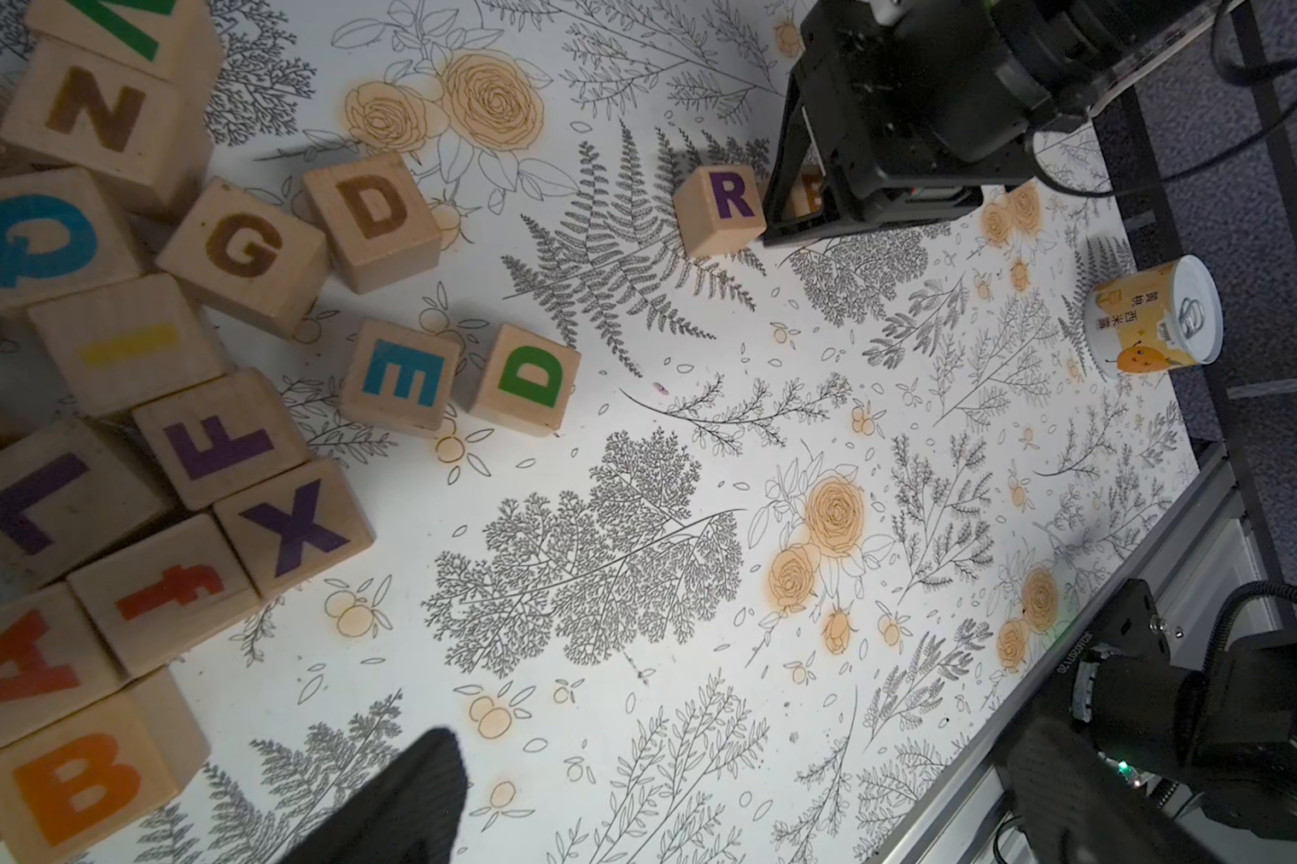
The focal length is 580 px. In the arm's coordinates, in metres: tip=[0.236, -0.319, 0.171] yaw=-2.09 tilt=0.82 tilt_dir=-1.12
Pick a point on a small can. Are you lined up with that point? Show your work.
Small can: at (1154, 318)
Where the gripper would land if lowered vertically: (528, 626)
Error right in the picture ~ 0.405 m
Error up in the picture ~ 0.174 m
Picture right, in the arm's axes = (cos(yaw), sin(yaw)) = (cos(-2.09), sin(-2.09)) = (-0.496, -0.868)
Picture up, in the arm's axes = (-sin(yaw), cos(yaw)) = (0.868, -0.496)
Move = error right * picture right + error up * picture up = 0.405 * (-0.496, -0.868) + 0.174 * (0.868, -0.496) = (-0.050, -0.438) m
Goal = tip + move = (0.236, -0.319) + (-0.050, -0.438) = (0.186, -0.757) m
Length of the move = sqrt((-0.050)**2 + (-0.438)**2) = 0.441 m
Lined up (within 0.02 m)? 0.441 >= 0.02, so no
